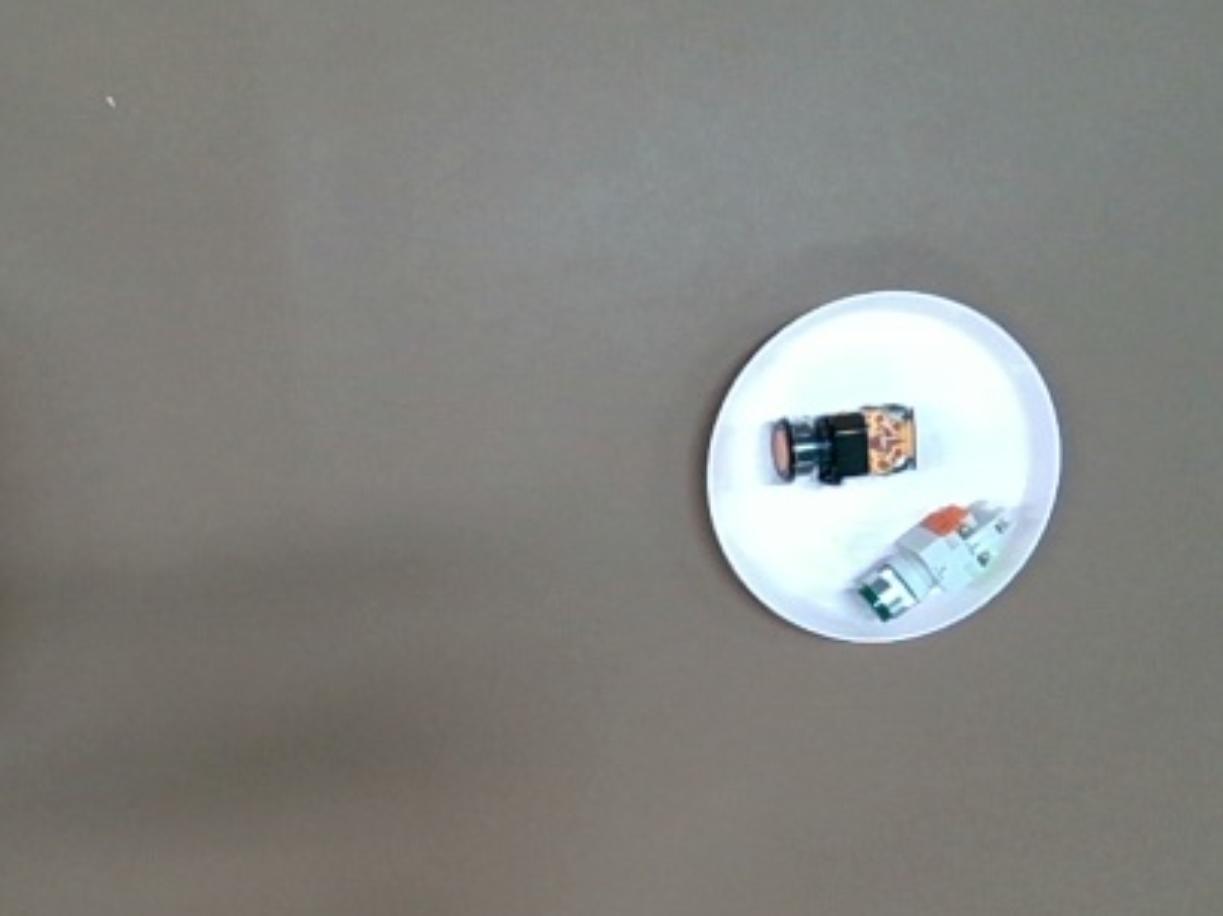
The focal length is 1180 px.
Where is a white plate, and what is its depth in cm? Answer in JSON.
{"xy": [930, 353], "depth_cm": 61.2}
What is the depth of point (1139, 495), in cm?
63.0
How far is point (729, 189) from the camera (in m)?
0.605
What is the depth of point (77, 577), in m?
0.657
